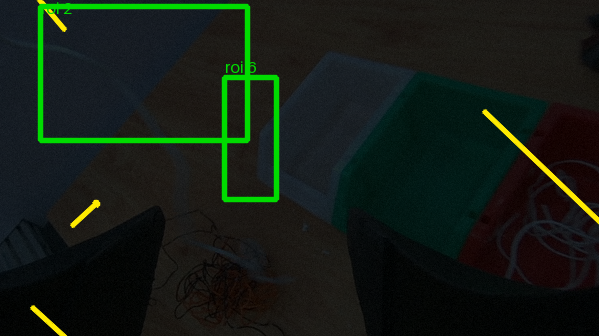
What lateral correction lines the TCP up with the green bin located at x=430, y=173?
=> 7.2 in right
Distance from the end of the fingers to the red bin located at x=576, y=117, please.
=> 11.4 in
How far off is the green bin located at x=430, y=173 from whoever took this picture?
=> 15.0 in
